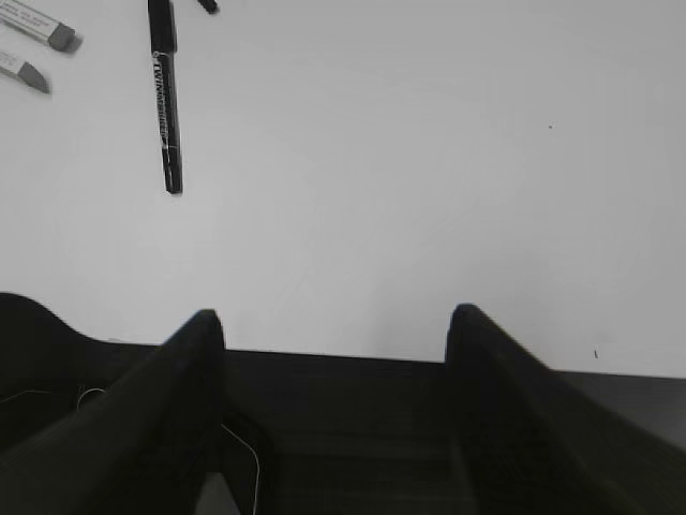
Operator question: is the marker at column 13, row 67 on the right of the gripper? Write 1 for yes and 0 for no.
0
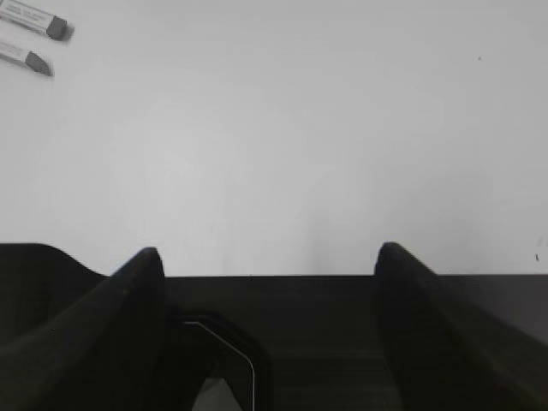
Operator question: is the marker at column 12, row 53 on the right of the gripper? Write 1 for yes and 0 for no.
0
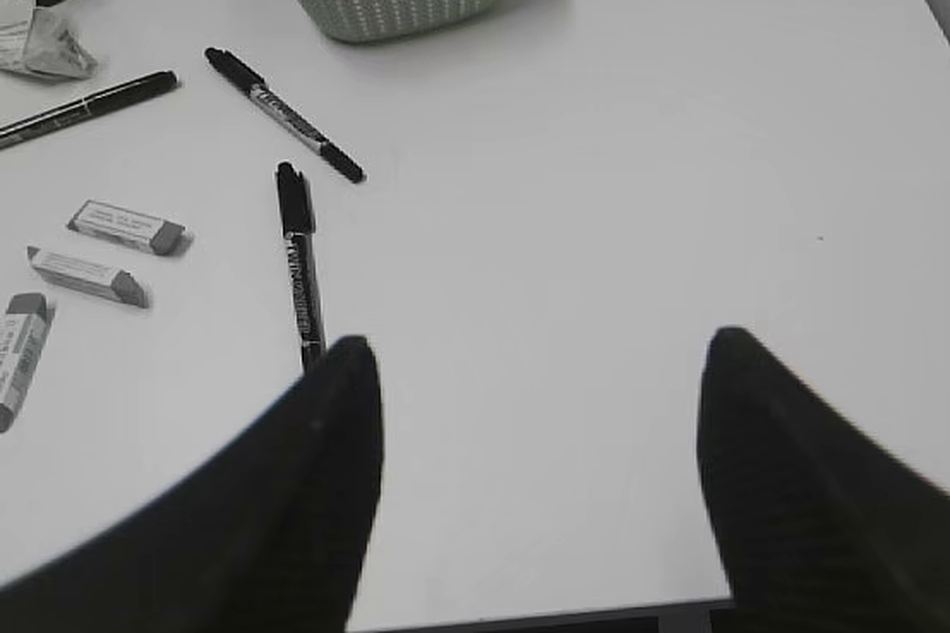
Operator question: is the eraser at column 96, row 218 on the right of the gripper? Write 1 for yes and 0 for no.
0
